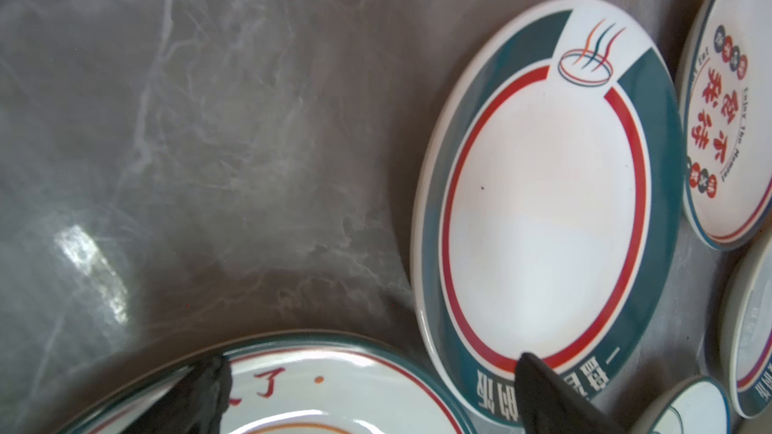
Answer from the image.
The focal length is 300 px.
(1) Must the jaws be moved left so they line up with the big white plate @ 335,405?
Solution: Yes.
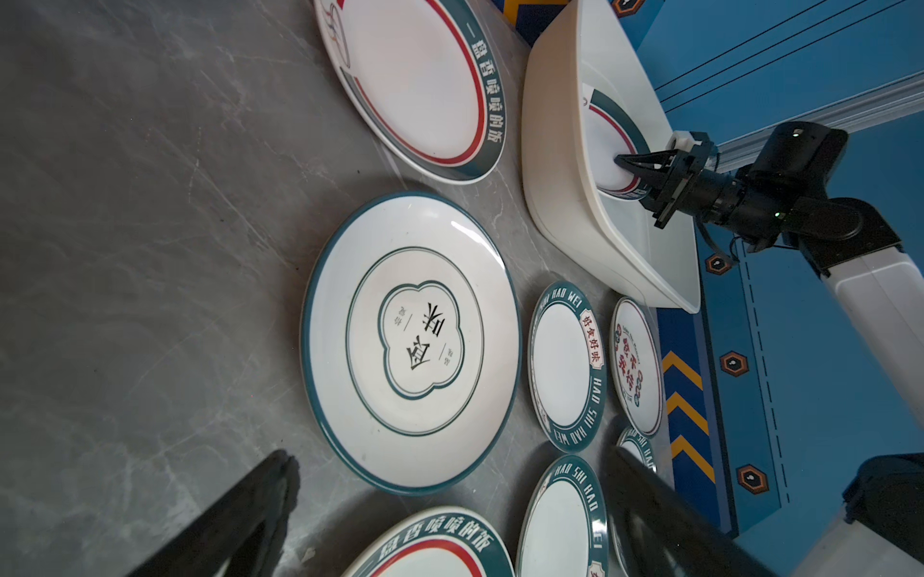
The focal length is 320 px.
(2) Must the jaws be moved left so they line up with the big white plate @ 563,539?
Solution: No.
